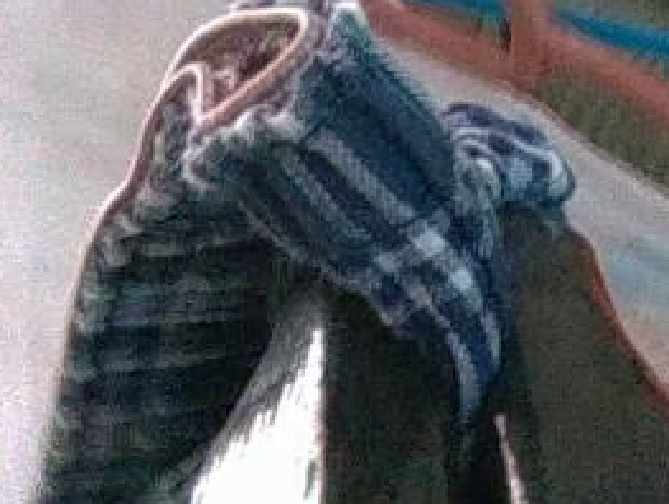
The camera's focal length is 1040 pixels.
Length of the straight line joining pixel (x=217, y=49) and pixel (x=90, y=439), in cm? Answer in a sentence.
Taking depth into account, pixel (x=217, y=49) and pixel (x=90, y=439) are 4.3 cm apart.
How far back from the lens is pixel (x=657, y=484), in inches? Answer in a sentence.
Pixel (x=657, y=484) appears at a camera distance of 2.5 in.
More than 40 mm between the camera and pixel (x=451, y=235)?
Yes
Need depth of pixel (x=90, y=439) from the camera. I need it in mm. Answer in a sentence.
The distance from the camera to pixel (x=90, y=439) is 106 mm.
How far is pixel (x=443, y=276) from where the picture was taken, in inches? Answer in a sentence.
The range from the camera to pixel (x=443, y=276) is 2.7 in.
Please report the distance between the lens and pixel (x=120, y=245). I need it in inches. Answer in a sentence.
Relative to the camera, pixel (x=120, y=245) sits at a depth of 3.7 in.
